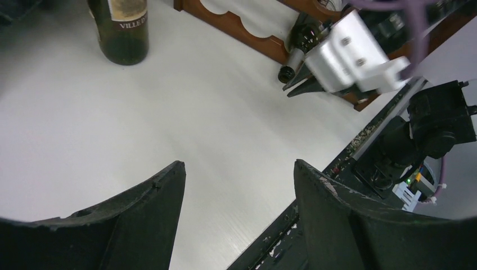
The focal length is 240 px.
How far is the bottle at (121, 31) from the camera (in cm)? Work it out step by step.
Real size ≈ 6.7 cm
Opposite edges: (97, 33), (147, 30)
Size in pixels = √((147 − 97)² + (33 − 30)²) = 50 px
Distance from the camera = focal length × real size ÷ size in pixels = 240 × 6.7 ÷ 50 = 32.2 cm
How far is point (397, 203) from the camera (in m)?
0.40
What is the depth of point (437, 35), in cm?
34.0
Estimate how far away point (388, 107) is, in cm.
52.4
